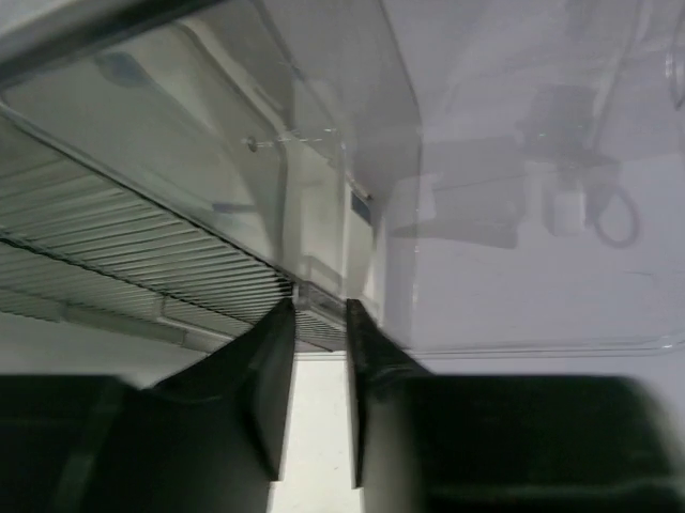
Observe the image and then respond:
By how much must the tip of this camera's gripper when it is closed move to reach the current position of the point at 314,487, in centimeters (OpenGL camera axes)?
(-1.7, -22.9, -30.1)

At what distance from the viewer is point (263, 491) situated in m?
0.094

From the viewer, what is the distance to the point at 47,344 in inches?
8.17

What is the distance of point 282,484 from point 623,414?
421 mm

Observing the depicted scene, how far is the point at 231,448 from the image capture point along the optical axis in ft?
0.220

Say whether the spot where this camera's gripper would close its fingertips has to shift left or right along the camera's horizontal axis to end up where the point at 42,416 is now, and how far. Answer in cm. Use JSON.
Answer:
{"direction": "left", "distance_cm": 1.7}

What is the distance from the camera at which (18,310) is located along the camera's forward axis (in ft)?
0.653

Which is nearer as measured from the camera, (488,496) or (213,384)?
(488,496)

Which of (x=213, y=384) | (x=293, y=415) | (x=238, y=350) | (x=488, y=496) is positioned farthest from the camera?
(x=293, y=415)

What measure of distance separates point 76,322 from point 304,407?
11.10 inches

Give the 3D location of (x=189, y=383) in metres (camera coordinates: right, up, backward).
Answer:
(-0.026, -0.022, -0.074)

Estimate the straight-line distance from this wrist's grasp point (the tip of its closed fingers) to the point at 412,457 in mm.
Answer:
108

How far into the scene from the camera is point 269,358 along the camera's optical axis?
99mm

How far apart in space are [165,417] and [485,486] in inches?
1.30

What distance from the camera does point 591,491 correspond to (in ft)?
0.095

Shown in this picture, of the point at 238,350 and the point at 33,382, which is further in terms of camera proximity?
the point at 238,350

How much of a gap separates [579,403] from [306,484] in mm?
464

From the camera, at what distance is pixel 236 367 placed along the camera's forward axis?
85mm

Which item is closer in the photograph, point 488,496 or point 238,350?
point 488,496

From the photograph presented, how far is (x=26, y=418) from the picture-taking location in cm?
3.2

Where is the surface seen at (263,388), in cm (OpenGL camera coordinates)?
(-1.6, -2.9, -9.4)

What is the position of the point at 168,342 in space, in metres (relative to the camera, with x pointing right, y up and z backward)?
(-0.112, -0.055, -0.283)

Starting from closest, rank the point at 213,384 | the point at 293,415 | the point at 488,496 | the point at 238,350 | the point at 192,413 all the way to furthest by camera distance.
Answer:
the point at 488,496, the point at 192,413, the point at 213,384, the point at 238,350, the point at 293,415

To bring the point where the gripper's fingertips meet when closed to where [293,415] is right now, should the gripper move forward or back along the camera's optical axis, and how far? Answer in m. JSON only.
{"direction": "forward", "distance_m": 0.279}

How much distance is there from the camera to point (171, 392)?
6.8 centimetres

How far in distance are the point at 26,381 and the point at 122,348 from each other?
243mm
